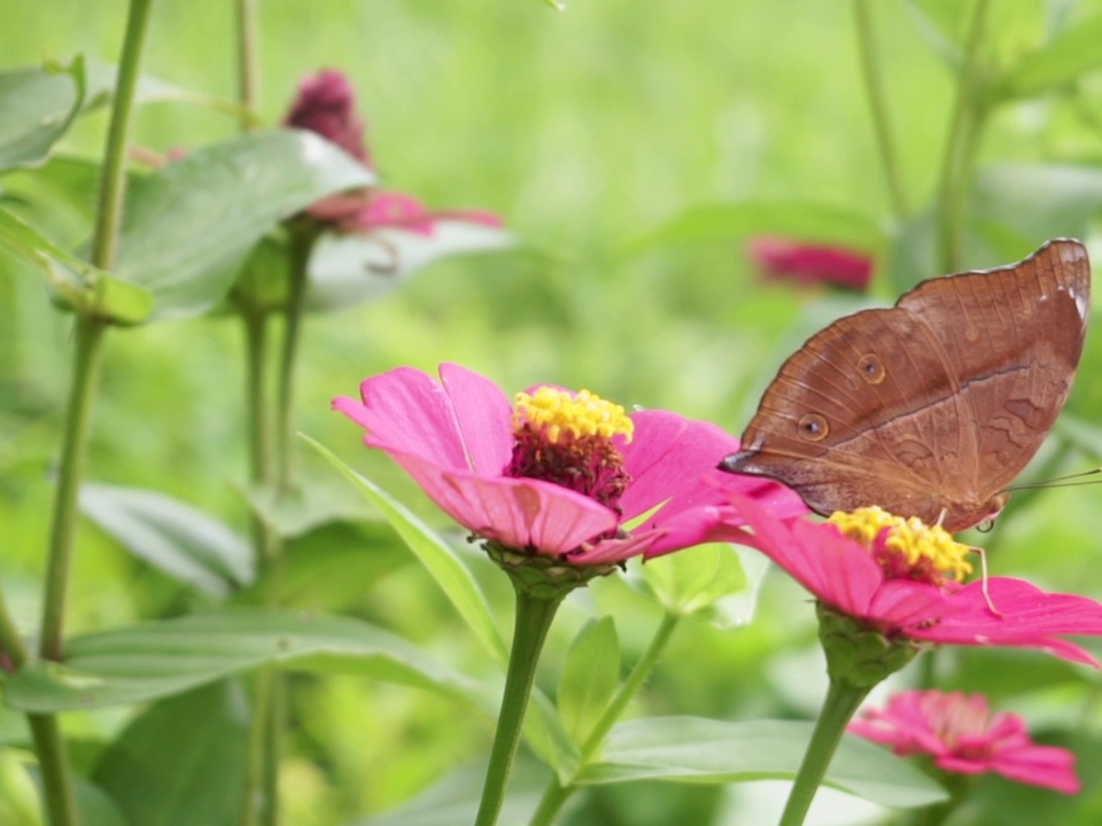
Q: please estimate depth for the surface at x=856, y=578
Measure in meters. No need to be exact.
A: 0.19 meters.
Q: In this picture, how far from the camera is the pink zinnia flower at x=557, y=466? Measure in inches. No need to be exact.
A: 8 inches.
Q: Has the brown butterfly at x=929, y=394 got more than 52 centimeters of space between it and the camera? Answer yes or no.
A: No.
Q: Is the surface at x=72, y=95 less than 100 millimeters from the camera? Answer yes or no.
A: No.
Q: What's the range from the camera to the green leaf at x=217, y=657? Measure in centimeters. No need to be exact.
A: 23 centimeters.
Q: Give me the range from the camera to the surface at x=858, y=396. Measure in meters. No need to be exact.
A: 0.23 meters.
